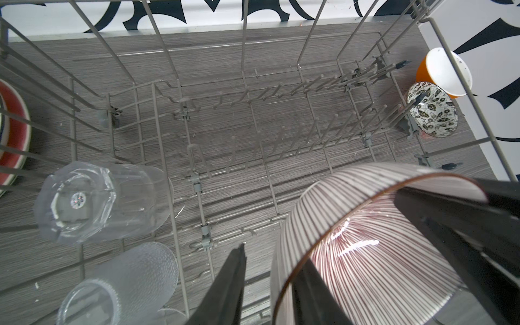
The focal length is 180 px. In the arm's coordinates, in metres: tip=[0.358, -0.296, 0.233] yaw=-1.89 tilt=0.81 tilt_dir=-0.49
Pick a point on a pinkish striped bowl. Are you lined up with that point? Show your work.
Pinkish striped bowl: pixel (390, 280)
Spot straight below the gripper: (265, 259)
Error right in the image ≈ 0.094 m
Error up in the image ≈ -0.019 m
Image right, in the arm's axes = (cos(yaw), sin(yaw)) = (cos(-1.89), sin(-1.89)) = (-0.314, -0.949)
Image up, in the arm's axes = (-sin(yaw), cos(yaw)) = (0.949, -0.314)
Move = error right * image right + error up * image up = 0.094 * (-0.314, -0.949) + (-0.019) * (0.949, -0.314) = (-0.048, -0.083) m
New position = tip + move = (0.358, -0.296) + (-0.048, -0.083) = (0.310, -0.379) m
Distance to move = sqrt((-0.048)^2 + (-0.083)^2) = 0.096 m
Lined up (within 0.02 m)? 0.096 >= 0.02, so no
